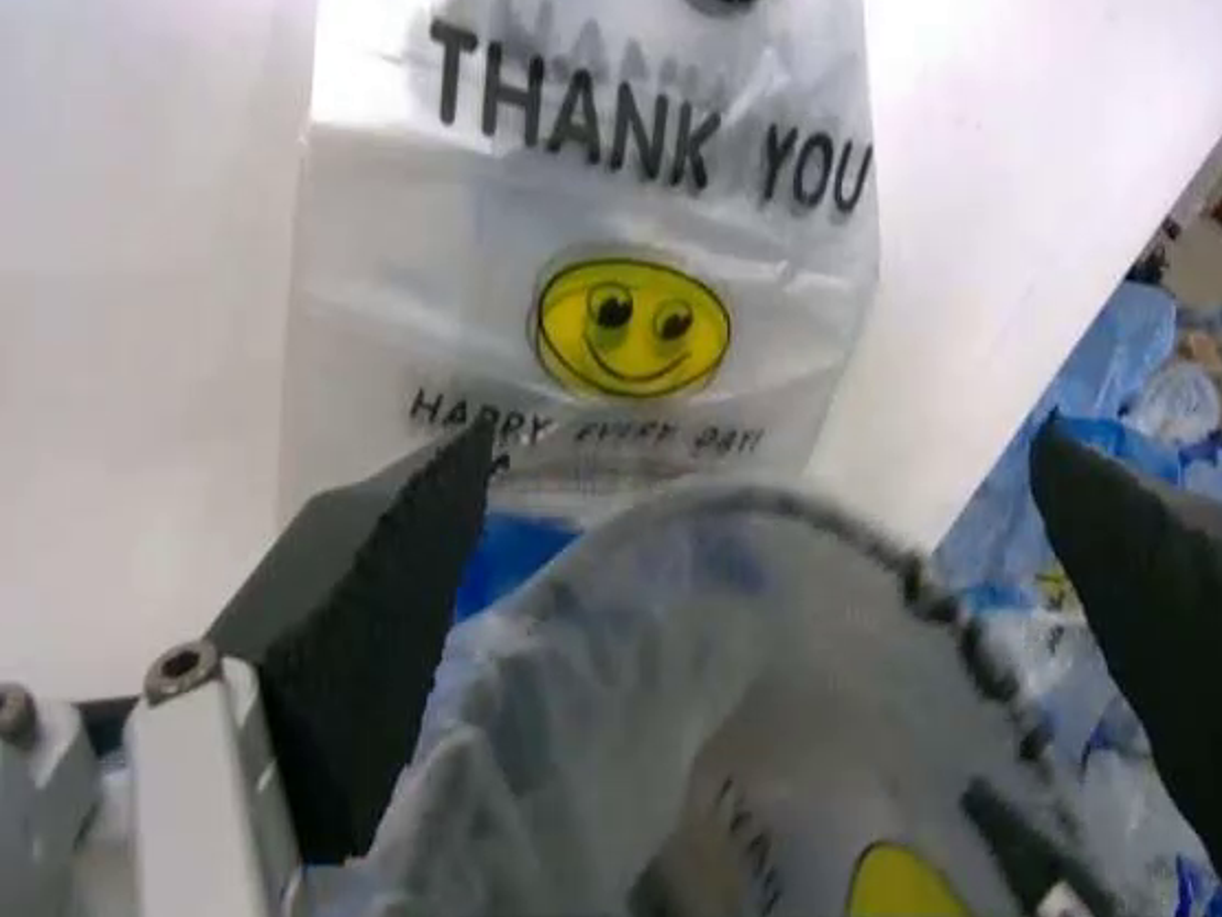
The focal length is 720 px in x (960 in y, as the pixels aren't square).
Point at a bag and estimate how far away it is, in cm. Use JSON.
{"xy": [587, 227], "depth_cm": 34.3}
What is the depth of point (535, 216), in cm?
33.2
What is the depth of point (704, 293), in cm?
38.4
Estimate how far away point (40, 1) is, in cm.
26.5
